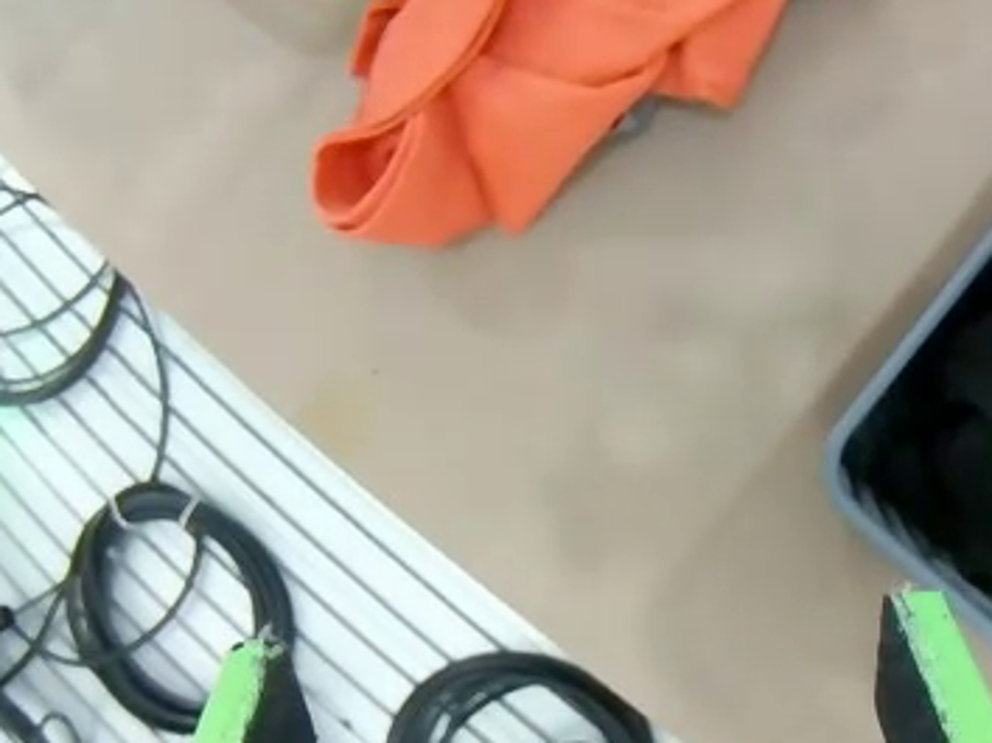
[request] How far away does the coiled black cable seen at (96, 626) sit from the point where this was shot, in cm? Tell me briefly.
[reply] 66.3 cm or so.
